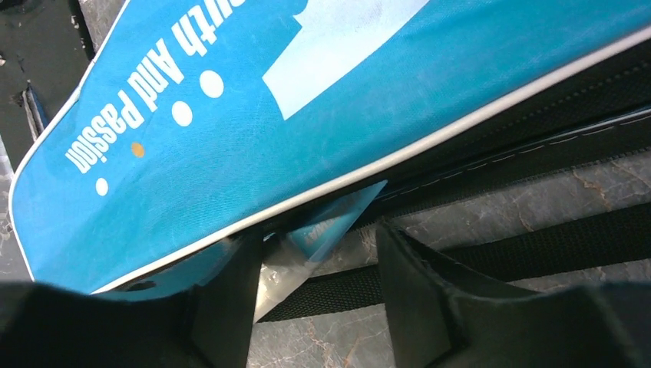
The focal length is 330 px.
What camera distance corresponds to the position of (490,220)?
0.460 feet

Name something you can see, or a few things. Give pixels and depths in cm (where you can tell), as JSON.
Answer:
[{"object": "small clear-blue tag", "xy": [322, 231]}, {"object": "black strap", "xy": [491, 254], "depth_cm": 14.2}]

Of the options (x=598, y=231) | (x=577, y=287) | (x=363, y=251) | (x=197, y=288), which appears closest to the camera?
(x=577, y=287)

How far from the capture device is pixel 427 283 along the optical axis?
0.076 meters

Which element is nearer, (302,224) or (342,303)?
(302,224)

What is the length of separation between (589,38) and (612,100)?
0.034 m

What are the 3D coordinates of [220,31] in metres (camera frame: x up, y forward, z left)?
(0.069, 0.148, 0.046)

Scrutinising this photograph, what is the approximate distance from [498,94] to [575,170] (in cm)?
5.1

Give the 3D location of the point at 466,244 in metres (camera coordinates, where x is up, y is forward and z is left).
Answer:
(-0.026, 0.145, -0.063)

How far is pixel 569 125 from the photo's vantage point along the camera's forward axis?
12.4 centimetres

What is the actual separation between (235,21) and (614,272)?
0.184m

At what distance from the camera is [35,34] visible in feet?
0.748

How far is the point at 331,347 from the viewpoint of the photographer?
178mm

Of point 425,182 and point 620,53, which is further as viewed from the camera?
point 425,182

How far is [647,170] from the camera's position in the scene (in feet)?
0.389

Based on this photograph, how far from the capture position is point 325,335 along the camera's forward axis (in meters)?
0.178

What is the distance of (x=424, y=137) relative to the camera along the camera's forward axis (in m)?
0.117

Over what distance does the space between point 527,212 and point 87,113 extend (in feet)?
0.725
